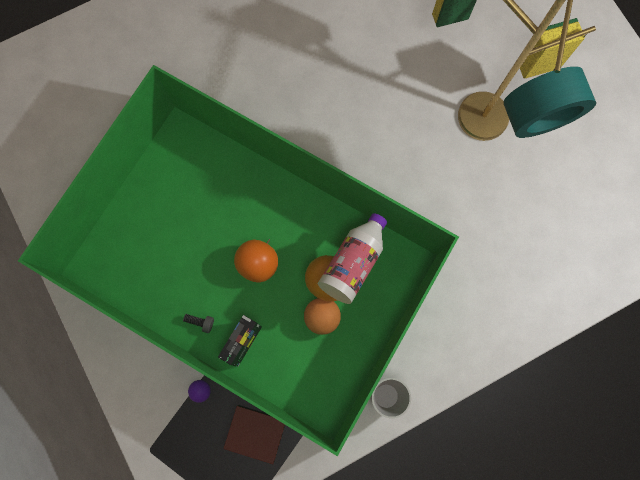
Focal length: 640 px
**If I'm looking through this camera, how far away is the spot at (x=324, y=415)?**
Around 115.9 centimeters

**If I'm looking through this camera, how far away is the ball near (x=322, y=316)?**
Around 112.8 centimeters

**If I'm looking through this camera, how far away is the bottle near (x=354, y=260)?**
Around 104.3 centimeters

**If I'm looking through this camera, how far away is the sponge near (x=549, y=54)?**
Around 104.5 centimeters

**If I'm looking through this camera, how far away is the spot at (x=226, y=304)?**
Around 119.7 centimeters

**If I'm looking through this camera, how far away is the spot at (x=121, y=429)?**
Around 115.4 centimeters

